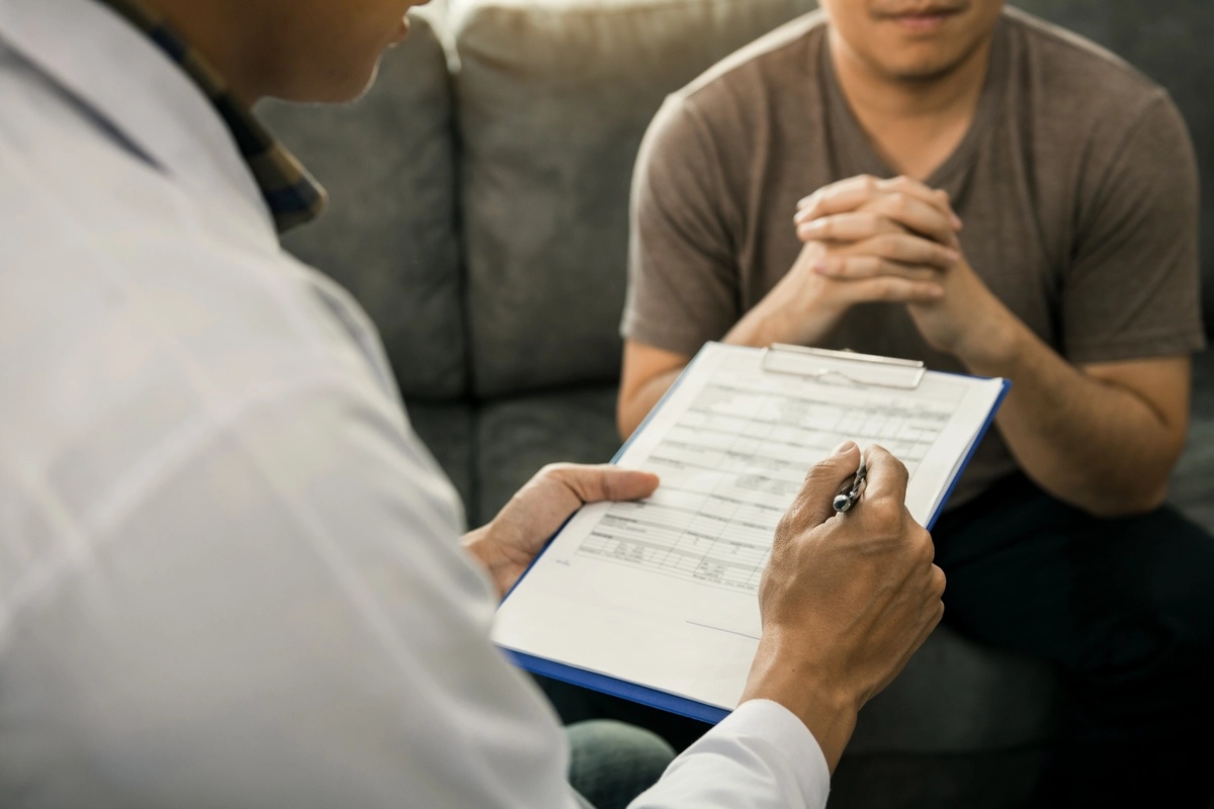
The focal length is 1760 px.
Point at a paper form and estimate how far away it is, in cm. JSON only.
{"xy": [718, 518], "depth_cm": 104.2}
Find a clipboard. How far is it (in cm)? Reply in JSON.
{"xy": [631, 554], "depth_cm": 103.0}
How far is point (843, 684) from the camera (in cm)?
92.8
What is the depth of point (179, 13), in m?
0.75
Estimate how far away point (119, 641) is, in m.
0.66
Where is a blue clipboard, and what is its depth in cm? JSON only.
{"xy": [674, 699], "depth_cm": 93.5}
